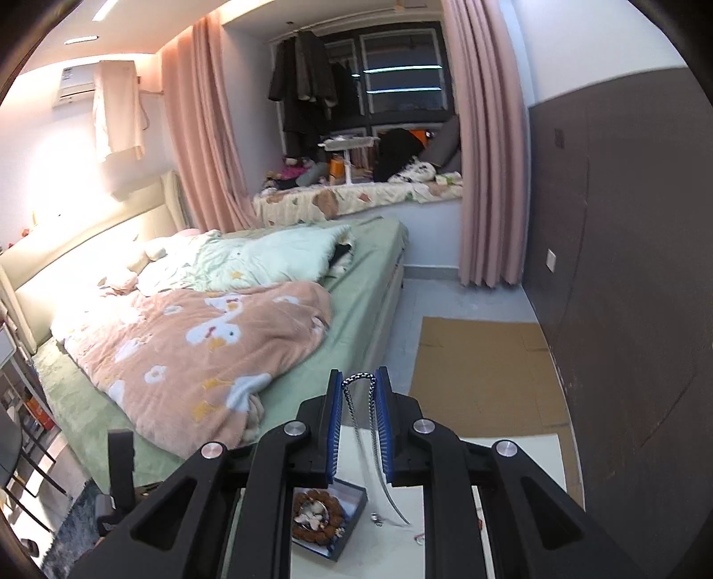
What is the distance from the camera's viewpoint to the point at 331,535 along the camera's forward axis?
0.268 metres

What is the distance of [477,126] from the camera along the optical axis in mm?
1141

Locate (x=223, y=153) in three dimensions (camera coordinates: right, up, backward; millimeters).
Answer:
(-1006, 1143, -1659)

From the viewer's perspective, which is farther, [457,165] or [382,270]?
[457,165]

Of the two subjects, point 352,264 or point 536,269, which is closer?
point 352,264

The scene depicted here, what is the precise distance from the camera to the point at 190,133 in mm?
1563

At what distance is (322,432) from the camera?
7.9cm

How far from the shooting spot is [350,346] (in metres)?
0.704

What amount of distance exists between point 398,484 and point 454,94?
2809 mm

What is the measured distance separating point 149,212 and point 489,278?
8.842 feet

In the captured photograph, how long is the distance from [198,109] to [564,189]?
241.2 centimetres

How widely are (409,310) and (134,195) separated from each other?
2.335m

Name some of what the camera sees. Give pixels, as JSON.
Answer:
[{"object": "silver chain necklace", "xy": [373, 410]}]

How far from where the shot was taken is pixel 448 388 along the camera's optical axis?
41.73 inches

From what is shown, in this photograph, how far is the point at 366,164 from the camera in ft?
7.294

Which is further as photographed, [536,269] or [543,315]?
[536,269]

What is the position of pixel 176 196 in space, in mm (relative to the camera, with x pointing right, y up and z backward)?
(-1623, 984, -1935)

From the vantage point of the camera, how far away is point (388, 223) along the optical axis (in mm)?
1558
